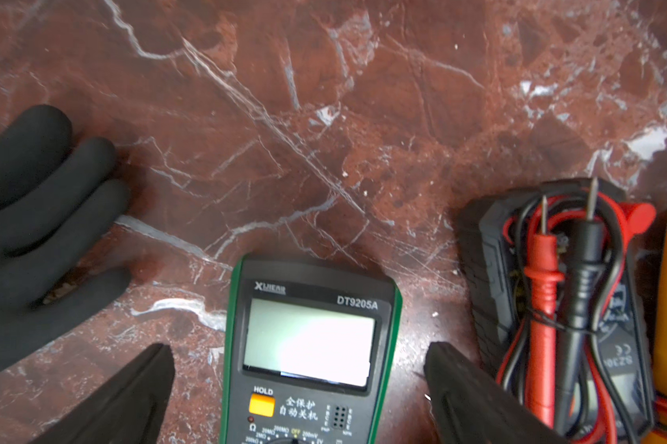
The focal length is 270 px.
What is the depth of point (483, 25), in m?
0.14
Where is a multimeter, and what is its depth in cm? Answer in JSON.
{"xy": [314, 315], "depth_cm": 13.1}
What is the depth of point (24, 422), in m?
0.17
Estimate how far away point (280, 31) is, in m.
0.15
